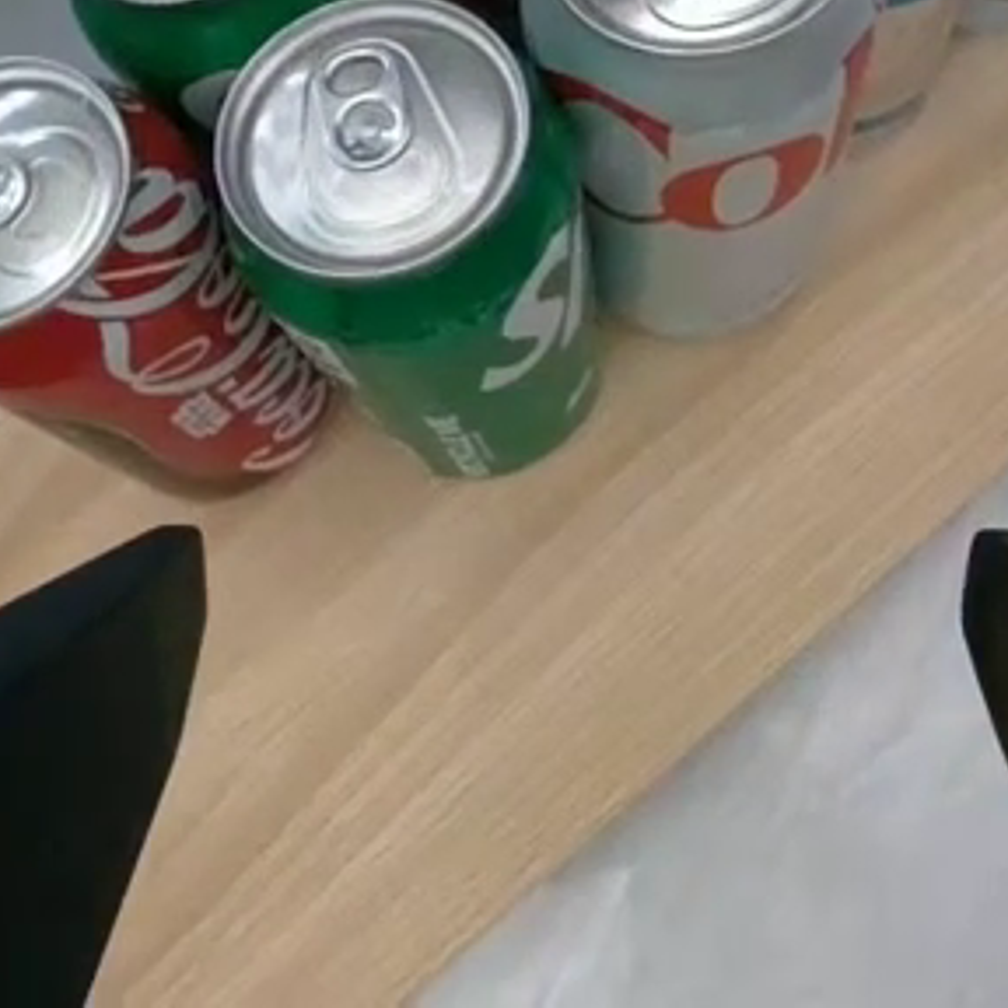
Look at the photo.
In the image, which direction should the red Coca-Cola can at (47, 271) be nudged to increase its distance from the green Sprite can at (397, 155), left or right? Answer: left
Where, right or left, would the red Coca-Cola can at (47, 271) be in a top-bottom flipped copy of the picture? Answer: left
